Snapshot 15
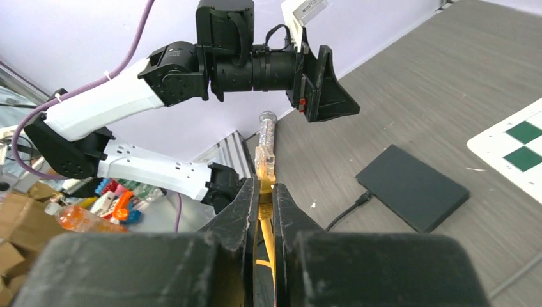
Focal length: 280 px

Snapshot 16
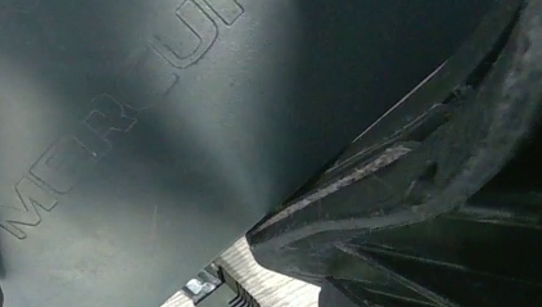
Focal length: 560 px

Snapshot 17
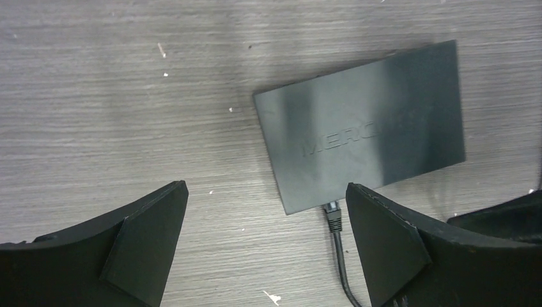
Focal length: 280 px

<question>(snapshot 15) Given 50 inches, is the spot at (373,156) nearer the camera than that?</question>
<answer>Yep</answer>
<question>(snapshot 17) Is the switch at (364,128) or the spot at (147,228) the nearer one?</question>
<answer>spot at (147,228)</answer>
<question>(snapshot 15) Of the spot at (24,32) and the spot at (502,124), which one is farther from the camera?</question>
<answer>spot at (24,32)</answer>
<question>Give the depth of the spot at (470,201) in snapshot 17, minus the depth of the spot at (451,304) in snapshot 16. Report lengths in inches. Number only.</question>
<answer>5.7</answer>
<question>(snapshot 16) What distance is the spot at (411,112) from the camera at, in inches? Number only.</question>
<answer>5.0</answer>
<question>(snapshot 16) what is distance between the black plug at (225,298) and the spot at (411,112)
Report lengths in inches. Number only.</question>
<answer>3.3</answer>
